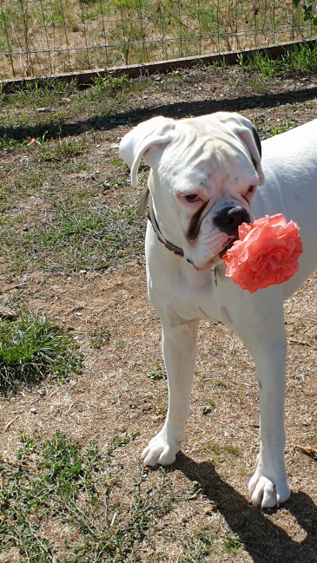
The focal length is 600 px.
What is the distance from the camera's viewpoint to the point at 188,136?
7.11ft

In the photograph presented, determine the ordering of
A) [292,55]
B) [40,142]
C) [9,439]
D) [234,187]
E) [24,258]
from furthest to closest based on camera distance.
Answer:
[292,55]
[40,142]
[24,258]
[9,439]
[234,187]

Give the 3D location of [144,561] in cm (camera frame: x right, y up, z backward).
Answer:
(-6, -115, -248)

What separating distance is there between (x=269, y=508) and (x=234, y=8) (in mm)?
6997

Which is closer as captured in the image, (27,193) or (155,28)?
(27,193)

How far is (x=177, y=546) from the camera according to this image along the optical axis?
8.32 feet

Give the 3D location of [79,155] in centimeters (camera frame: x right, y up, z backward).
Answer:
(-73, 116, -554)

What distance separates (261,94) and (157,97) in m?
1.09

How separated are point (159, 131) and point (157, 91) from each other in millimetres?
4558

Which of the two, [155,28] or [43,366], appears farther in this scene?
[155,28]

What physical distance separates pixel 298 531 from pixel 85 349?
163 centimetres

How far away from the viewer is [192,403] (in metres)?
3.26

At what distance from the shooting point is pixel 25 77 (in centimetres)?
675

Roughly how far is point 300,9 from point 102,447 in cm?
688

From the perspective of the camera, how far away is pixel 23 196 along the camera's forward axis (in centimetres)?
504

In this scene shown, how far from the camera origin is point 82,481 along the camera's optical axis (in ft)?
9.27

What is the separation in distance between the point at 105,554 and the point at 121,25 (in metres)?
7.22

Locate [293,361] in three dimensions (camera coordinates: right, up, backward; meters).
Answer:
(0.78, -0.46, -3.50)

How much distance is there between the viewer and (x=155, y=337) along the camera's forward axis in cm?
370

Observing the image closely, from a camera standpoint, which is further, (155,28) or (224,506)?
(155,28)

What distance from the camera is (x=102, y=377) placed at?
3.45 meters

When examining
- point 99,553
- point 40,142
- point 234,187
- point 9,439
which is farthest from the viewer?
point 40,142

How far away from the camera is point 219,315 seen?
2.34 metres
